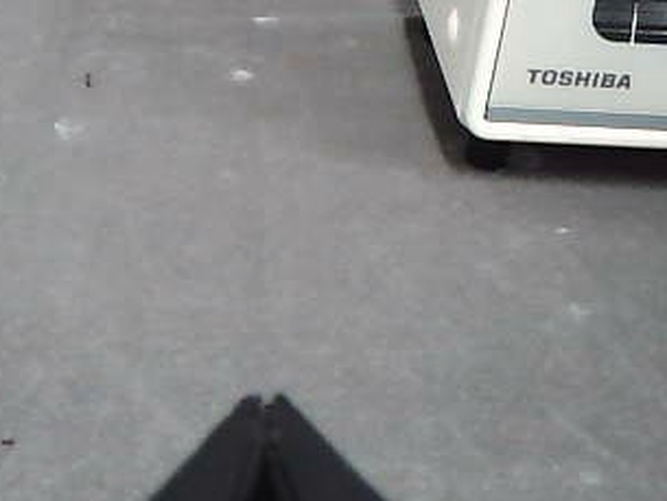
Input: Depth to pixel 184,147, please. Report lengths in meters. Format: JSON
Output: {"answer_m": 0.422}
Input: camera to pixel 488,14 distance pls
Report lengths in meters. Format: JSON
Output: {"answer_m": 0.376}
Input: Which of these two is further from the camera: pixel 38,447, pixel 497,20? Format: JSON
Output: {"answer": "pixel 497,20"}
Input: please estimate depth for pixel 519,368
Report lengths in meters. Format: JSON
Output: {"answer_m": 0.326}
